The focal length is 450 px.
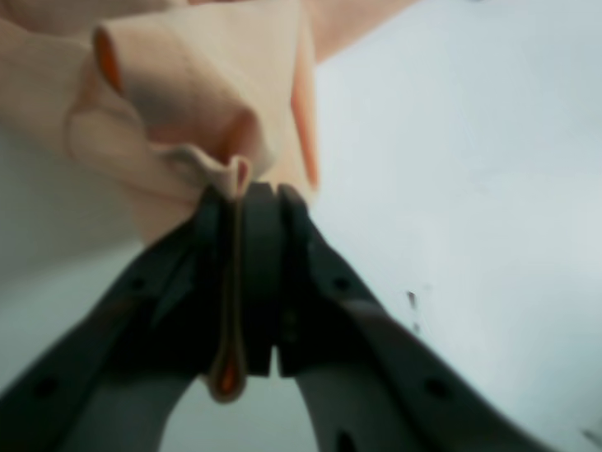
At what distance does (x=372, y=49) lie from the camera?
0.28m

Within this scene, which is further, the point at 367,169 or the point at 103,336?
the point at 367,169

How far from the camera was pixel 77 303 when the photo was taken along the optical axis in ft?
0.79

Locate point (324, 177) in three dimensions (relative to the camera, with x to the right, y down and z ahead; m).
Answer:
(0.013, -0.028, 0.268)

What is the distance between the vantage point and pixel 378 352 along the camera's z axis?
0.07 metres

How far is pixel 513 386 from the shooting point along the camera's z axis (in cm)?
26.6

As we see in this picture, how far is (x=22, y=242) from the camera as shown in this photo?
24.3 centimetres

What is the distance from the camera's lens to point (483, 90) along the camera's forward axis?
281 mm

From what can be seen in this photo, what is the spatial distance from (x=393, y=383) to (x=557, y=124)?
271mm

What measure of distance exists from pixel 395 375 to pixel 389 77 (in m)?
0.24

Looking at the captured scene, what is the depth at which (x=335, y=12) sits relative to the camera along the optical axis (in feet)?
0.90

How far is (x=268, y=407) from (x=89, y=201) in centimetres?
15.7

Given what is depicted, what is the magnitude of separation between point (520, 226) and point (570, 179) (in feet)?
0.13

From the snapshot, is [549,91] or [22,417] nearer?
[22,417]

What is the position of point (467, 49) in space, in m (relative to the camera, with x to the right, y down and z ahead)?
(0.097, -0.104, 0.283)

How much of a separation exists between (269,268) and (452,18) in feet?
0.82

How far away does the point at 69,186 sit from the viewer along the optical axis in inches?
9.80

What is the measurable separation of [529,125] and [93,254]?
0.872ft

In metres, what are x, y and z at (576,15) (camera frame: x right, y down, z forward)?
(0.162, -0.125, 0.290)

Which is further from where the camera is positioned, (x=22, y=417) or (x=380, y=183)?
(x=380, y=183)

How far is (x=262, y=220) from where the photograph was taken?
3.96 inches
